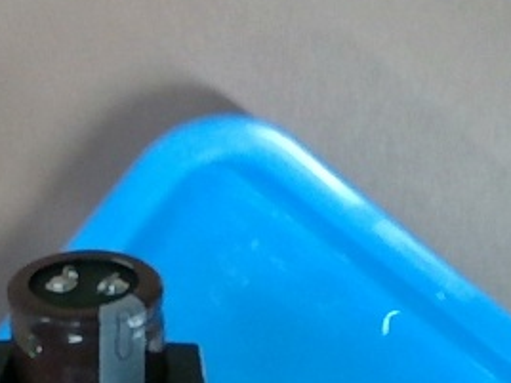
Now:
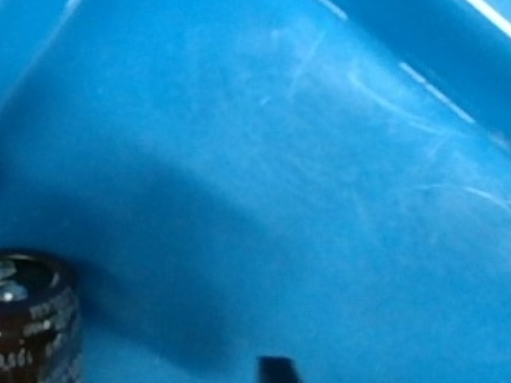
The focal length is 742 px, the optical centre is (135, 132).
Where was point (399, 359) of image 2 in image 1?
out of view
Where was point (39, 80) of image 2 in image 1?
[129, 249]
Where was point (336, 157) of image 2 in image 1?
[284, 285]
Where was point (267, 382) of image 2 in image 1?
on the gripper
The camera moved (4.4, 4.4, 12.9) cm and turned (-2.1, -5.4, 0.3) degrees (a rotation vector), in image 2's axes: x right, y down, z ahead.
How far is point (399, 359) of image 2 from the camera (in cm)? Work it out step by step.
Match in image 1: out of view, so can't triangulate
Estimated depth ~ 16.8 cm
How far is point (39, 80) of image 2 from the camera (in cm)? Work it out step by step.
Match in image 1: (129, 249)
Lens distortion: small
Without the rotation = (129, 249) rotated by (2.1, 5.4, -0.3) degrees = (199, 221)
Shift in x = 199 - 39 = 160 px
Pixels from centre = 199 - 135 = 64 px
Depth = (focal length * move right - pixels from centre * move ahead) / shift = (742 * 4.4 - 64 * 12.9) / 160 = (3264.8 - 825.6) / 160 = 2439.2 / 160 = 15.2 cm
